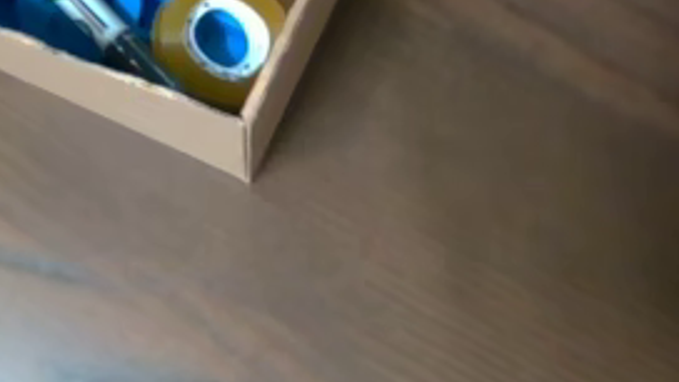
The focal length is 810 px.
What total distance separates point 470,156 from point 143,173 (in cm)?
14.5

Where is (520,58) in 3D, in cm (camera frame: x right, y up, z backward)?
(7.8, 5.9, -38.5)

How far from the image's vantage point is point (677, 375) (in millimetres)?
366

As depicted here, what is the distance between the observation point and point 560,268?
36.9 cm

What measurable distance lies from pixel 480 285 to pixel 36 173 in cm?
20.3

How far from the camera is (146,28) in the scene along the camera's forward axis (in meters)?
0.342

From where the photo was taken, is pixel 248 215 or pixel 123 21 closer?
pixel 123 21

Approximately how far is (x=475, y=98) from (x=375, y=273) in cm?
9.1

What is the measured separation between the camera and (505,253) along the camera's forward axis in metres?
0.368

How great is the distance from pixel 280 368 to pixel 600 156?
0.168 meters

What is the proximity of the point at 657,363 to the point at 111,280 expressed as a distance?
23.6cm

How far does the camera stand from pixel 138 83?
10.34 inches

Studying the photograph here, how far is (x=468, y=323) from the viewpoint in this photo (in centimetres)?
36.0

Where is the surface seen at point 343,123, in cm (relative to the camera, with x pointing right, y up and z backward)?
(0.0, 3.0, -37.0)

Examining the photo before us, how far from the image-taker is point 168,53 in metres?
0.331

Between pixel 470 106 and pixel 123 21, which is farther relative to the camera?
pixel 470 106

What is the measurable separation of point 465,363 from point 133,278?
0.148m

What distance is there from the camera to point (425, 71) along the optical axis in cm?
37.9

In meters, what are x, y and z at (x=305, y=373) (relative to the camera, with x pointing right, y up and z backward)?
(-0.015, -0.078, -0.349)

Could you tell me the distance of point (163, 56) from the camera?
13.05 inches

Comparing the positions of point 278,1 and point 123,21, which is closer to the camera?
point 123,21
